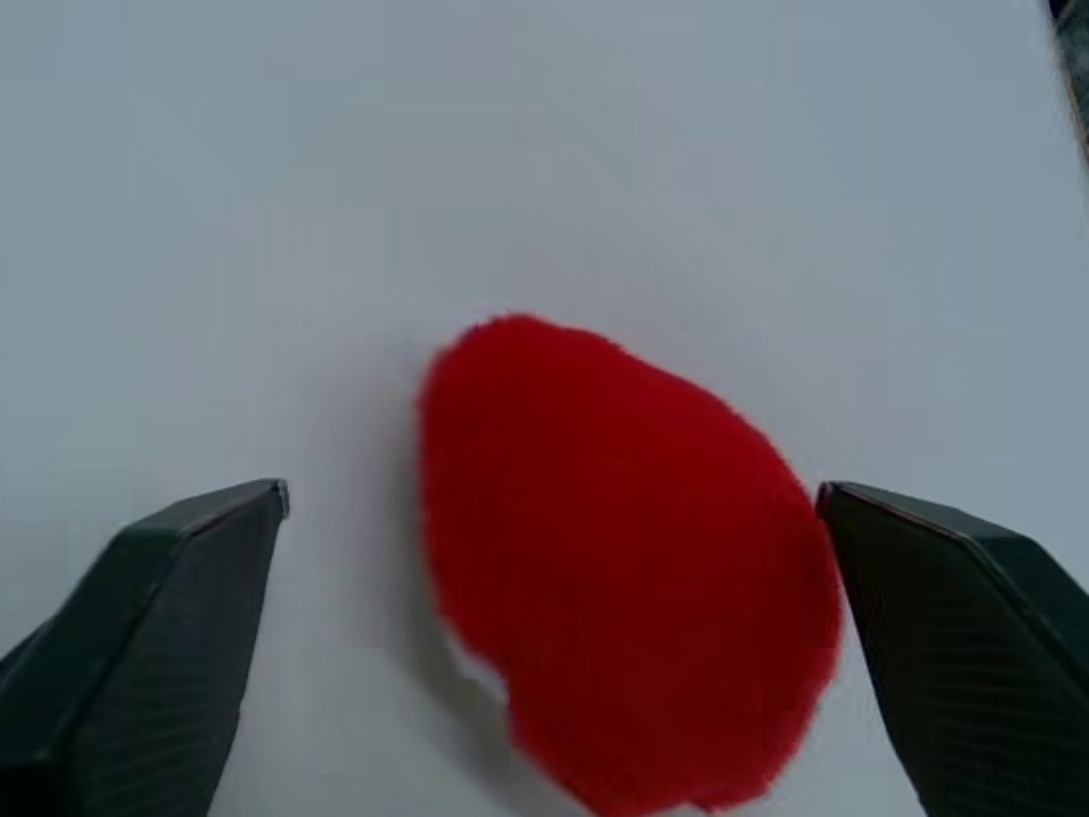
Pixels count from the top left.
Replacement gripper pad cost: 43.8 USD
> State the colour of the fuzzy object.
The fuzzy object is bright red.
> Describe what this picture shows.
A soft, fuzzy red object lies on a pale grey surface between the two dark fingers of a gripper.
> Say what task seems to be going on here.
The gripper seems to be positioned to pick up or set down a soft item.
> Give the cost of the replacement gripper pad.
43.8 USD
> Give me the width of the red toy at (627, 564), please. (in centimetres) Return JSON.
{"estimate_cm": 5.1}
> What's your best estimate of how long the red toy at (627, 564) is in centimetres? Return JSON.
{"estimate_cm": 7.6}
